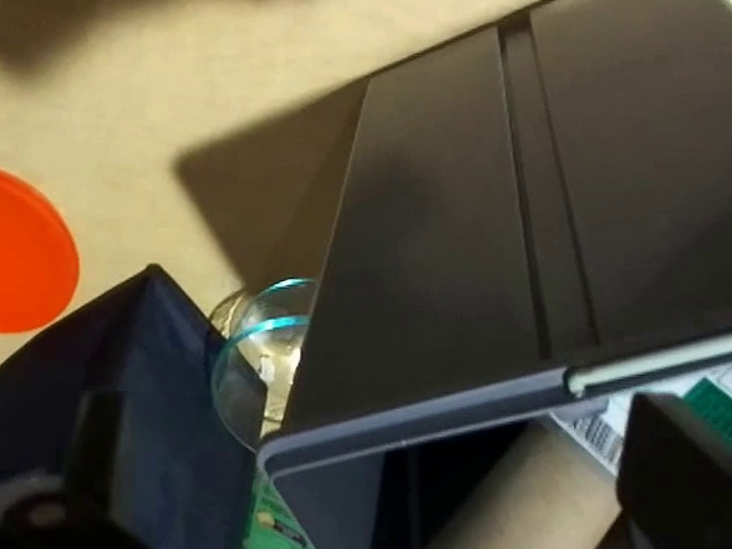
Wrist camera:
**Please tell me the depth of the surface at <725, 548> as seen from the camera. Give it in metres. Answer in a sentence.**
The range from the camera to the surface at <725, 548> is 0.138 metres.

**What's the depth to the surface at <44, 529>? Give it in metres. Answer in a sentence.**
The range from the camera to the surface at <44, 529> is 0.104 metres.

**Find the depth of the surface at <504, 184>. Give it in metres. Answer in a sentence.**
The distance between the camera and the surface at <504, 184> comes out to 0.414 metres.

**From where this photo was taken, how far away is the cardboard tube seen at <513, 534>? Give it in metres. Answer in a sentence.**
The range from the camera to the cardboard tube seen at <513, 534> is 0.363 metres.

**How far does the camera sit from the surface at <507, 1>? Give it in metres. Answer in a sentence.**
The camera depth at the surface at <507, 1> is 0.587 metres.

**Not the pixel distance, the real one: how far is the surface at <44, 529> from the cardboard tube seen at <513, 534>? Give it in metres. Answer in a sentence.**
A string stretched from the surface at <44, 529> to the cardboard tube seen at <513, 534> would measure 0.284 metres.

